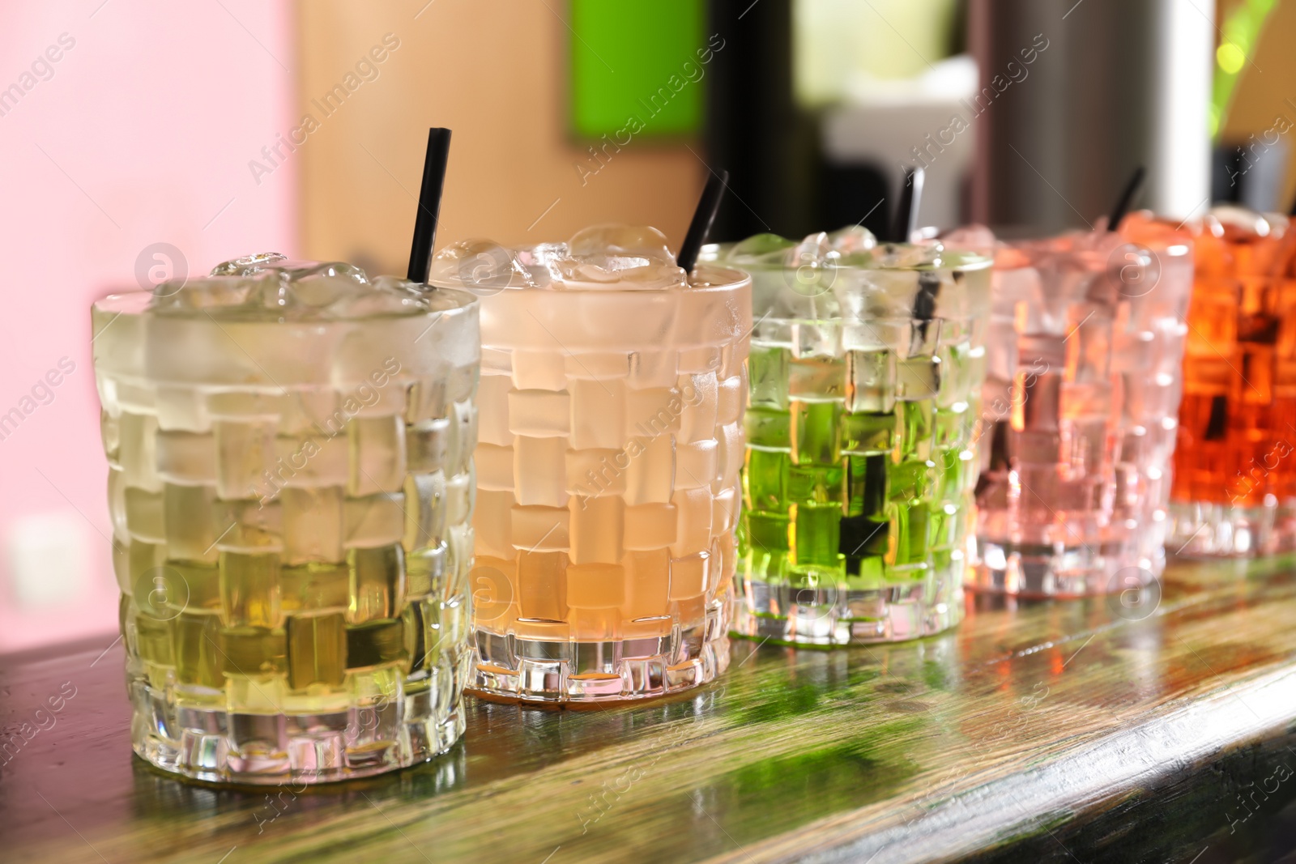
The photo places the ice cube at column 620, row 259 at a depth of 49.9 cm.
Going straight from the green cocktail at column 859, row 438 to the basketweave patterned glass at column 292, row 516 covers 16.3 cm.
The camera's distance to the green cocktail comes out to 54.2 cm.
